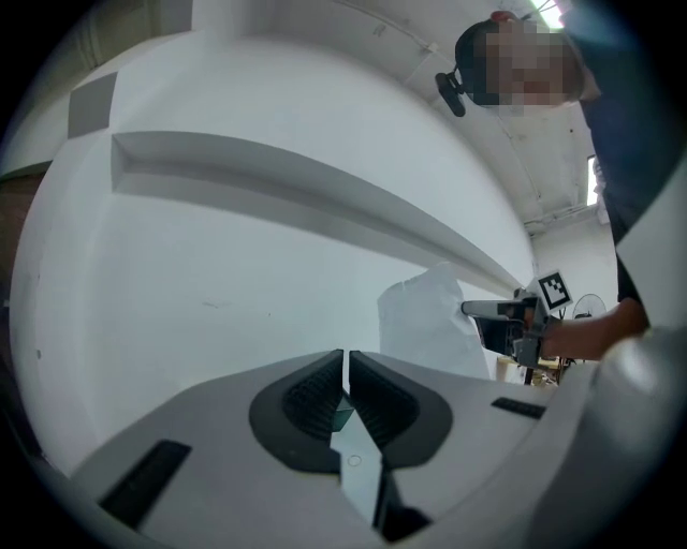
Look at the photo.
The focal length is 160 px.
[request] Give me the range from the camera to the white wall at pixel <214, 268>. Answer in cm.
[reply] 39 cm
[request] Which is further into the scene, point <418, 224> or point <496, 263>?
[reply] point <496, 263>
[request] Is point <470, 146> more distant from the camera than 90 cm?
[reply] yes
[request] Work out how far point <342, 417> is from the white wall at pixel <214, 268>. Answer in cm.
[reply] 54 cm
[request] Quick one: point <302, 264> or point <342, 417>, which is farther out from the camera?
[reply] point <302, 264>
[request] Based on this photo, what's the distance between point <302, 264> and point <470, 146>? Answer in cm.
[reply] 230 cm
